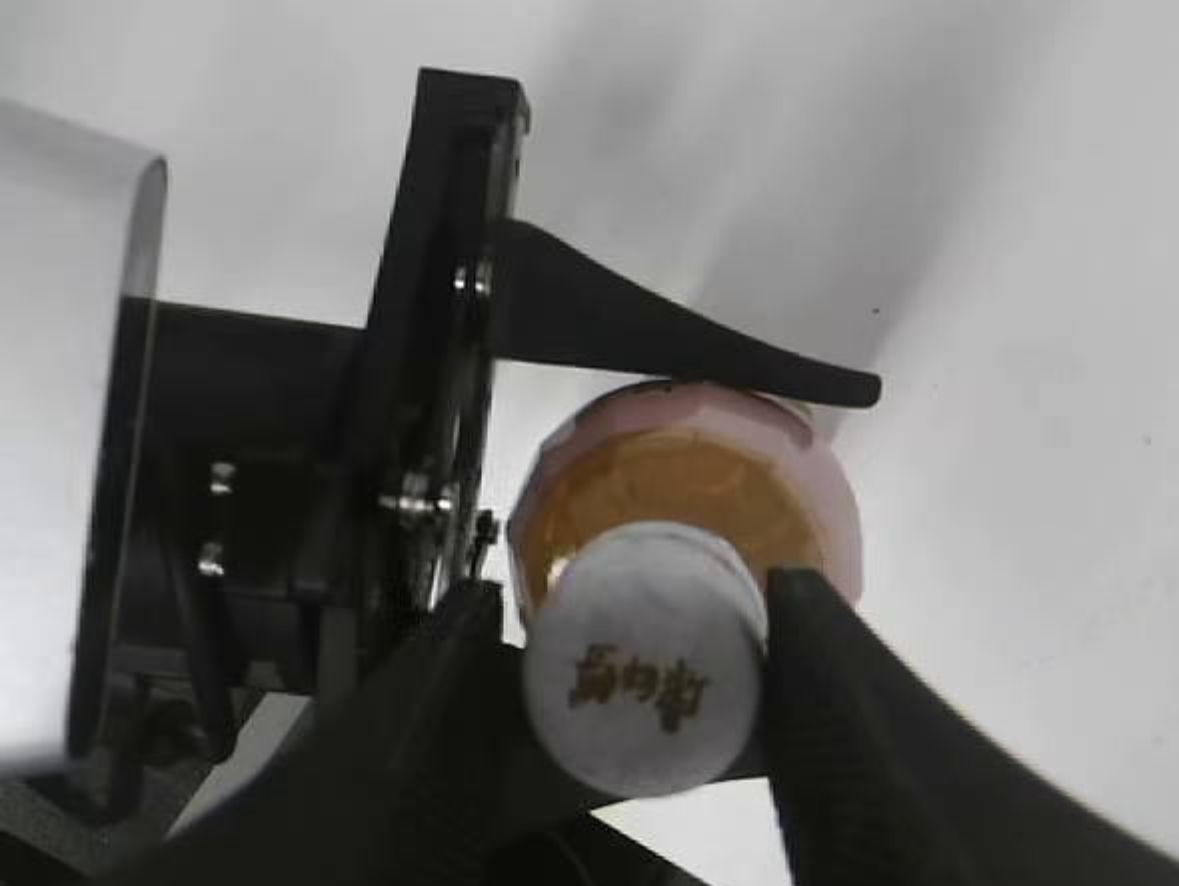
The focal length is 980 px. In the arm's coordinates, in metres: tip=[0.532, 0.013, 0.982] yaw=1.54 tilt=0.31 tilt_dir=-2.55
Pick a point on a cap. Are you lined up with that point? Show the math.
Cap: pixel (644, 683)
Going straight down, the gripper lands at: (635, 649)
Gap right in the picture ~ 0.002 m
Gap up in the picture ~ 0.000 m
Picture right, in the arm's axes = (cos(yaw), sin(yaw)) = (cos(1.54), sin(1.54)) = (0.031, 1.000)
Picture up, in the arm's axes = (-sin(yaw), cos(yaw)) = (-1.000, 0.031)
Move = gap right * picture right + gap up * picture up = 0.002 * (0.031, 1.000) + 0.000 * (-1.000, 0.031) = (0.000, 0.002) m
Target = tip + move = (0.532, 0.013) + (0.000, 0.002) = (0.532, 0.015) m
Length of the move = sqrt(0.000**2 + 0.002**2) = 0.002 m
Lined up (within 0.02 m)? 0.002 < 0.02, so yes
